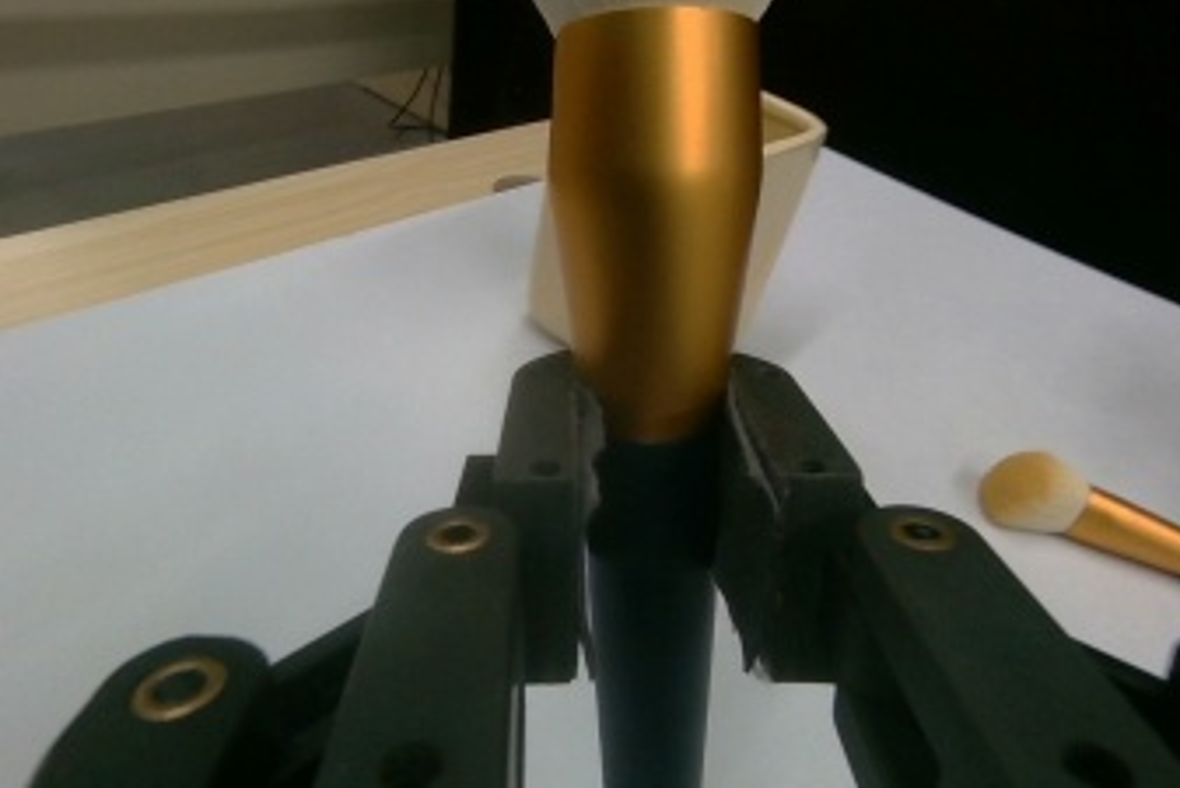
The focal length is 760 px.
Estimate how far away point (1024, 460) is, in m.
0.294
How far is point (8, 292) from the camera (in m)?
0.320
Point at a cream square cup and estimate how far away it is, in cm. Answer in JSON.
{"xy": [800, 148], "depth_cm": 27.0}
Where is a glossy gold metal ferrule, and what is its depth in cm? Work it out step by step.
Position in the image: (653, 141)
Edges: (654, 8), (654, 439)
Size in pixels = 439 - 8 = 431 px
True size: about 4.2 cm
Distance = focal length * true size / size in pixels = 760 * 4.2 / 431 = 7.4 cm
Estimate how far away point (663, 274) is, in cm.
7.6
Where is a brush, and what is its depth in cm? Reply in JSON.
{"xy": [1034, 495], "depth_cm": 28.6}
